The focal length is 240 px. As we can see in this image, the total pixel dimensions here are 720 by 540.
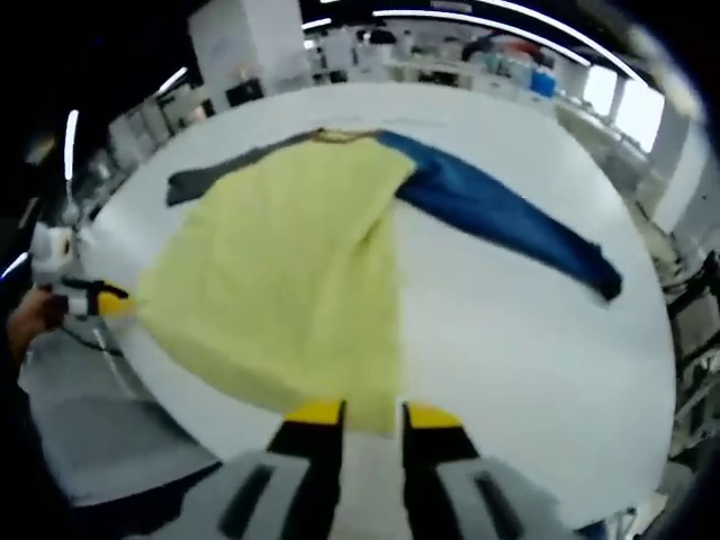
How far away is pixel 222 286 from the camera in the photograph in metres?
0.201

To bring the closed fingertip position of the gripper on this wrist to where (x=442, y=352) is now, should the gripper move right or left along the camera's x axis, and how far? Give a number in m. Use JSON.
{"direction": "right", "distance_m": 0.040}

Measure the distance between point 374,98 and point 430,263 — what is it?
2.066 ft

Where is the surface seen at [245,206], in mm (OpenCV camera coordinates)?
(-161, -111, 265)

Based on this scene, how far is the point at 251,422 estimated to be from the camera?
0.136 metres

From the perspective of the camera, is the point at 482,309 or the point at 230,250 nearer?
the point at 482,309

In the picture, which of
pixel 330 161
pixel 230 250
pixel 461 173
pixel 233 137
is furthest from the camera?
pixel 233 137

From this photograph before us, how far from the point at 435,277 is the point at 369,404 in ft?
0.364

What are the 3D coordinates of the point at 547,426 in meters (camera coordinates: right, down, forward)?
(0.131, 0.099, 0.115)

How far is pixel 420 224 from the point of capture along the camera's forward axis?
8.67 inches

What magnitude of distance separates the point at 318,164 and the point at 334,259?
183 mm

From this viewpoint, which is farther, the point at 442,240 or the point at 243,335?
the point at 442,240

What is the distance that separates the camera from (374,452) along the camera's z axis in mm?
124

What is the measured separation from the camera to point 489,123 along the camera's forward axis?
1.297ft

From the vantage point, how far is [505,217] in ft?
0.707

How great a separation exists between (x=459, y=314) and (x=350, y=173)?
8.58 inches

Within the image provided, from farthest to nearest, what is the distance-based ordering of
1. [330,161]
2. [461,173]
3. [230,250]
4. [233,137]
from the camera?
[233,137] → [330,161] → [461,173] → [230,250]

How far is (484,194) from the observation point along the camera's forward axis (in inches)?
9.42

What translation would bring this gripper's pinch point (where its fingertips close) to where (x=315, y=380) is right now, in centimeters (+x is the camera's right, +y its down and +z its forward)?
(-4.8, 0.6, 2.4)

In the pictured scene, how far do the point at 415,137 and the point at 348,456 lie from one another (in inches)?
17.05

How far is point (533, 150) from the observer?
1.070 ft

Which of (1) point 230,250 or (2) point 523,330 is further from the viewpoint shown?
(1) point 230,250

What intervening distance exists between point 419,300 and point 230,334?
0.159 metres

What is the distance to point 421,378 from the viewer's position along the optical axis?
0.148 meters

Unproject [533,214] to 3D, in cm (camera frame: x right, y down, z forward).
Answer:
(19.4, -9.1, 21.9)

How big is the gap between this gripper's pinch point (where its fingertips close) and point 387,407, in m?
0.022

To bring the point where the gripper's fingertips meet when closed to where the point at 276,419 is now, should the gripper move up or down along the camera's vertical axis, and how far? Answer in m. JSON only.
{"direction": "down", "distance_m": 0.033}
